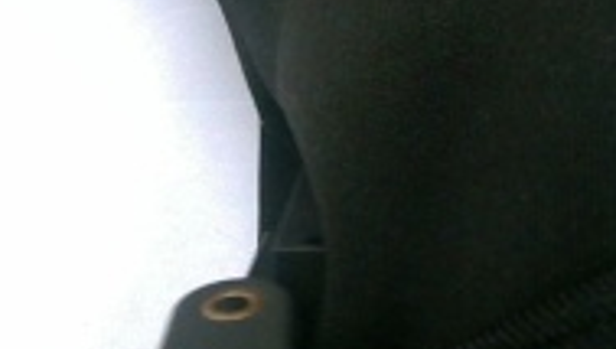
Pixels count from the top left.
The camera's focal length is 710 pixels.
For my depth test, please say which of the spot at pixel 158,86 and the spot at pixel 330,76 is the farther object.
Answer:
the spot at pixel 158,86
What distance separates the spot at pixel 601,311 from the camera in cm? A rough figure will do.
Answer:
6 cm
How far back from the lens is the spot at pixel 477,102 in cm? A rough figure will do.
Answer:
7 cm
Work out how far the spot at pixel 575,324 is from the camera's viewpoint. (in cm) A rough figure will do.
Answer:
6 cm
